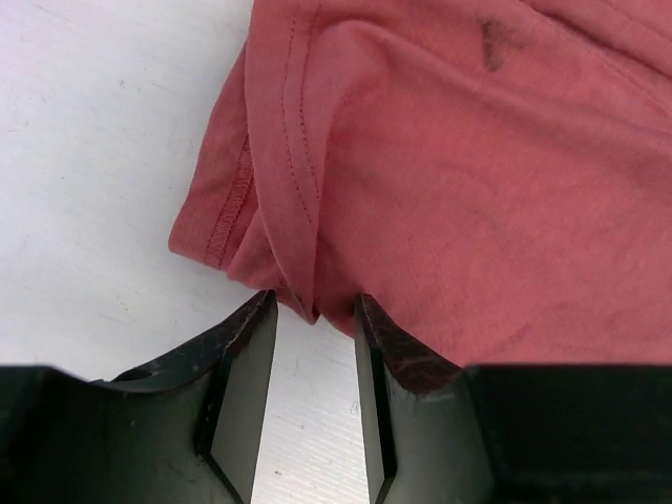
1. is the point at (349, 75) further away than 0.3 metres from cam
No.
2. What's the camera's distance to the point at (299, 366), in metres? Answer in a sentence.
The point at (299, 366) lies at roughly 0.176 metres from the camera.
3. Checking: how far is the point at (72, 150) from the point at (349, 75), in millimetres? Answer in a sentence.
A string stretched from the point at (72, 150) to the point at (349, 75) would measure 111 millimetres.
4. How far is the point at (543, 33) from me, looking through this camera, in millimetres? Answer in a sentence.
Looking through the camera, the point at (543, 33) is about 123 millimetres away.
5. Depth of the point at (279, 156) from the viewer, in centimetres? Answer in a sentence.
The estimated depth of the point at (279, 156) from the camera is 12.6 centimetres.
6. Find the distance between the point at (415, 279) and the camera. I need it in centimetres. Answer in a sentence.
The point at (415, 279) is at a depth of 14.6 centimetres.
